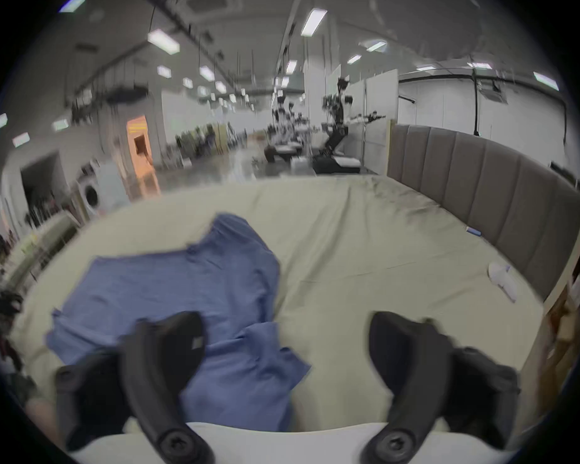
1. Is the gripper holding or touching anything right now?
nothing visible between the fingers
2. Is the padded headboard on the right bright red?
No, the padded headboard is grey.
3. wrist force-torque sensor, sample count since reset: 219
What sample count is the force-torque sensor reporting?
The force-torque sensor reports 219 samples since reset.
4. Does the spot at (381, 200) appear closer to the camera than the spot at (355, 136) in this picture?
yes
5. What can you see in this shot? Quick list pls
blue garment, bed with pale sheet, grey headboard, ceiling lights, robotic equipment, gripper fingers
